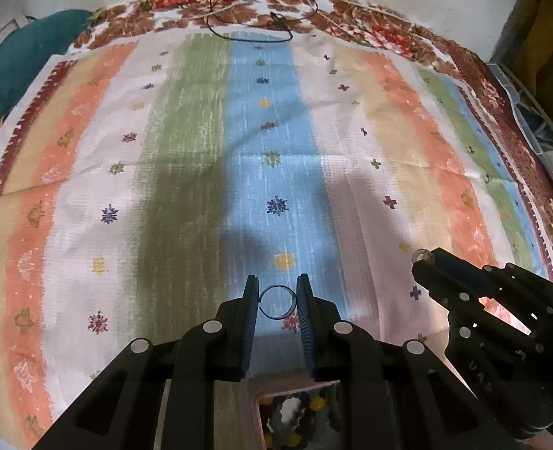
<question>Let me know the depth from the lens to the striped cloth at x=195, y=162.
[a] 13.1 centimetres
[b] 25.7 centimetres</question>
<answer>b</answer>
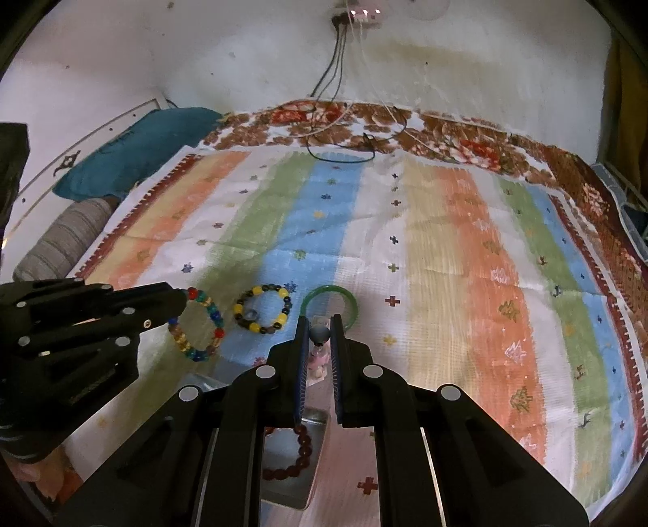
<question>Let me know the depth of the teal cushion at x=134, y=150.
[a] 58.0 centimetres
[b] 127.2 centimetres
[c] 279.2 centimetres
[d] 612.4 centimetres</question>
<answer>a</answer>
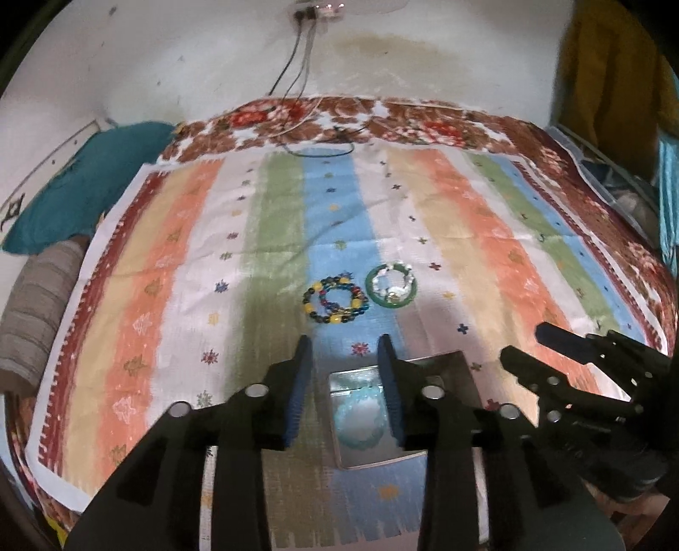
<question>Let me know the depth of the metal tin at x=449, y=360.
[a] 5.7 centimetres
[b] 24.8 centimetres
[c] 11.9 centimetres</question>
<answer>b</answer>
